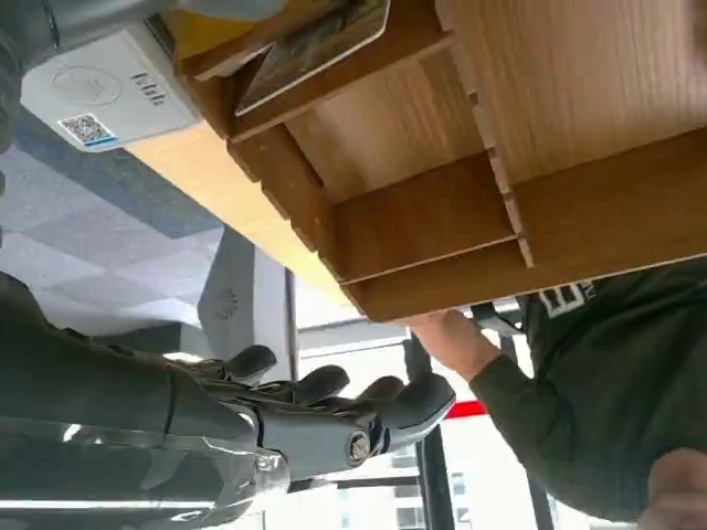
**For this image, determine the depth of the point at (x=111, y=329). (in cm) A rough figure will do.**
343

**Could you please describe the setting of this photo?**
It is an indoor room with a grey tiled floor and bright windows.

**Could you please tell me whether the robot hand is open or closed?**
The robot hand is open, with its fingers extended.

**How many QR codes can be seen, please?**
One QR code

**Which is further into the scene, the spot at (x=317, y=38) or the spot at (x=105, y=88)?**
spot at (x=105, y=88)

